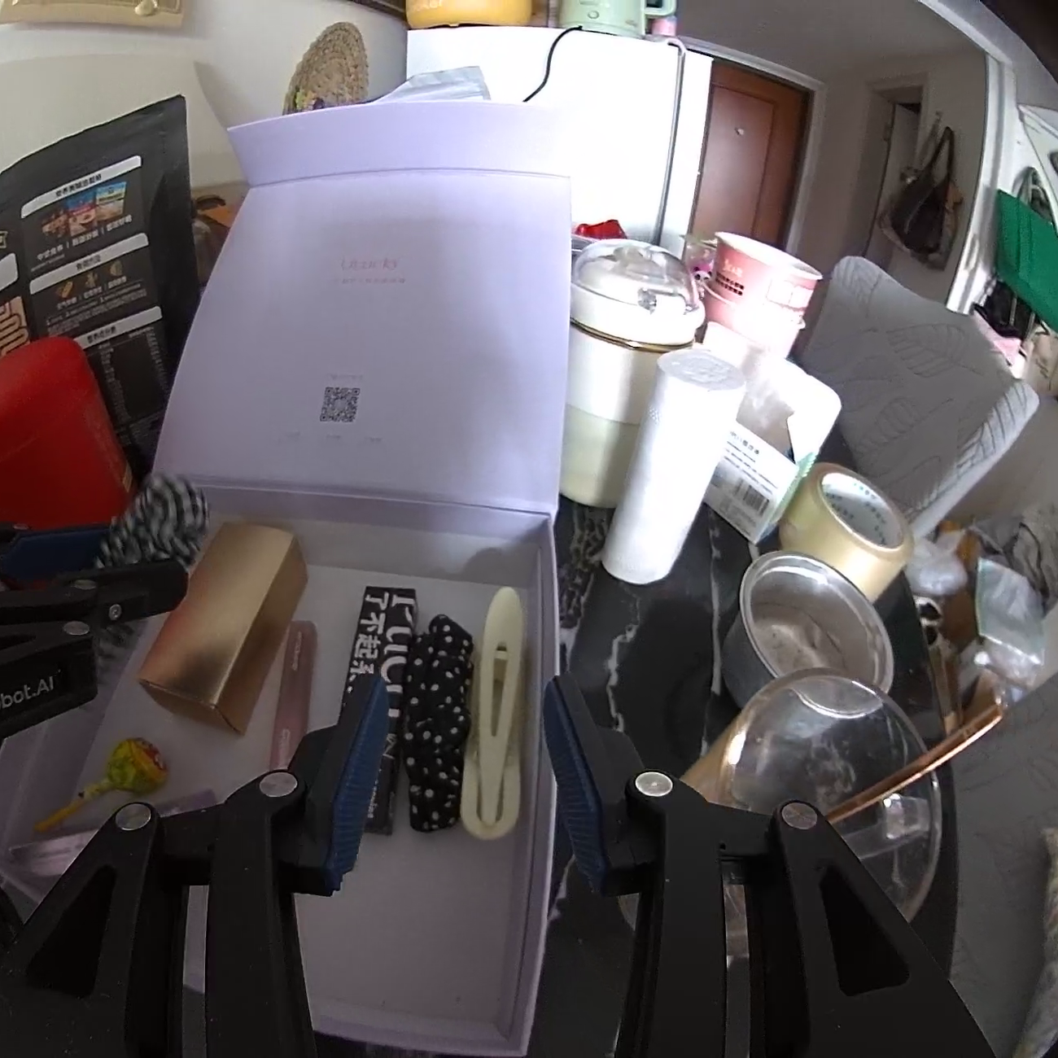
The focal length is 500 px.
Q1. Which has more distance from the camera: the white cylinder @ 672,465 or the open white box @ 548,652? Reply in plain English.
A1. Between the open white box @ 548,652 and the white cylinder @ 672,465, the one lying at greater depth is the white cylinder.

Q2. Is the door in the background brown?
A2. Yes, the door in the background is brown.

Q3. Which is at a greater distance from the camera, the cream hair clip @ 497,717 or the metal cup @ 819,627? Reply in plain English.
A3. For the cream hair clip @ 497,717 versus the metal cup @ 819,627, the deeper object is the metal cup.

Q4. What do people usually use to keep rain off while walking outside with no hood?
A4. An umbrella

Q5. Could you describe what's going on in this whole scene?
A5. A black gripper with blue pads reaches over an open lavender box holding small items such as a gold carton, a lollipop and hair accessories. The box sits on a crowded dark table with a pot, tape and containers beside it. A grey chair and a brown door are visible in the background.

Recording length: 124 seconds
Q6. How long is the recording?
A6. The recording is 124 seconds long.

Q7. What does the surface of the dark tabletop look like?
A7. Black with white marble-like veins

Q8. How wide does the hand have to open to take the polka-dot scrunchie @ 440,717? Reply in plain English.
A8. Side to side, the width of the polka-dot scrunchie @ 440,717 is about 2.9 centimetres.

